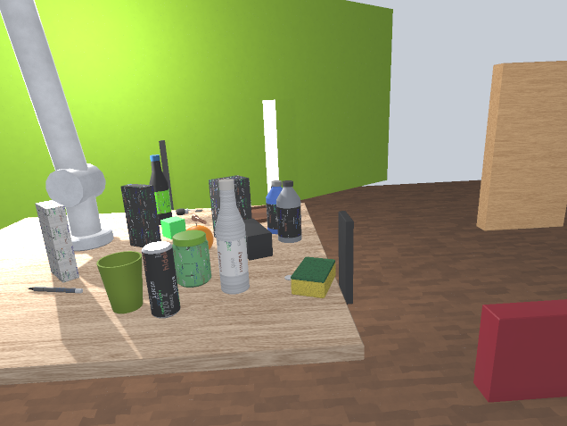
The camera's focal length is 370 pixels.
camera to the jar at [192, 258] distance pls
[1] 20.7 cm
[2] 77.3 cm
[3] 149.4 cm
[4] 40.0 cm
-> 2
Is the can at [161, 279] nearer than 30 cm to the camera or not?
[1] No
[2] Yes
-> 1
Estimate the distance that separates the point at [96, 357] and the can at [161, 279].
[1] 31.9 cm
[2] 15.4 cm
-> 2
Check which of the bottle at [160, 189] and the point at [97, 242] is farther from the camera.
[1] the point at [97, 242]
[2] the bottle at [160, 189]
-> 2
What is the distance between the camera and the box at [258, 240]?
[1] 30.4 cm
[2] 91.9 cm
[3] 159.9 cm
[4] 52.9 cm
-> 2
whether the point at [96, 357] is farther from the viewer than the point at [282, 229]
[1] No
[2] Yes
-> 1
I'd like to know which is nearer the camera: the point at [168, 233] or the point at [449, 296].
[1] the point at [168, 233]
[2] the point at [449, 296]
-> 1
